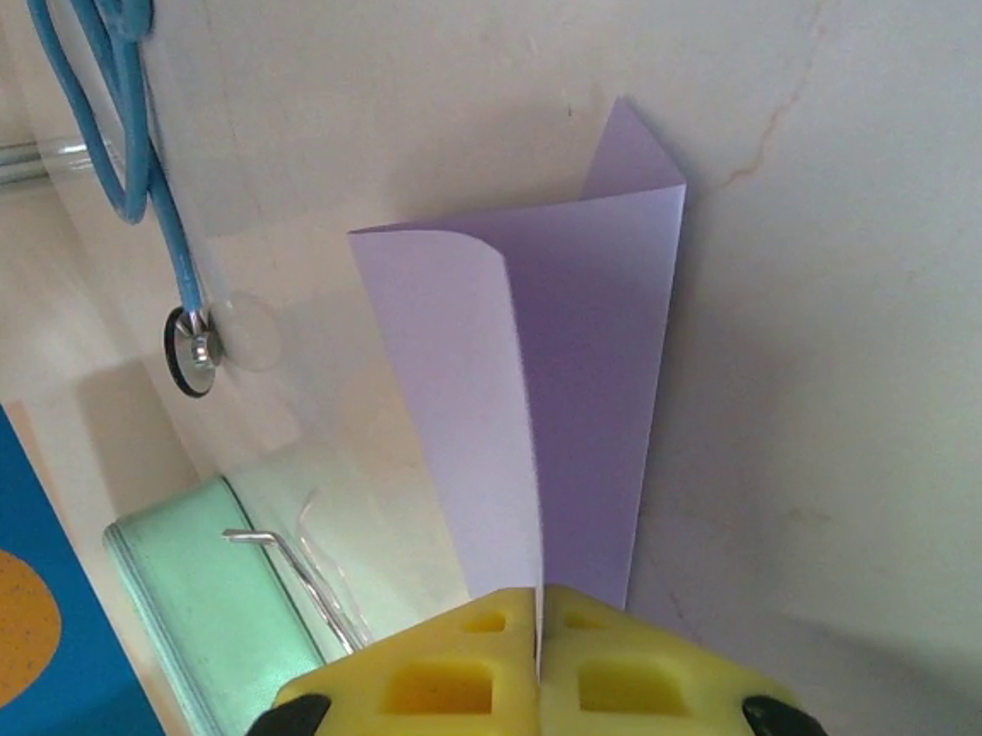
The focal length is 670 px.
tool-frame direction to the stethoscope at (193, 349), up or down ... down
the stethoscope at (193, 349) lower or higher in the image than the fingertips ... higher
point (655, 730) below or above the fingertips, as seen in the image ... below
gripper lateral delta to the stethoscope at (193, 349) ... left by 17 cm
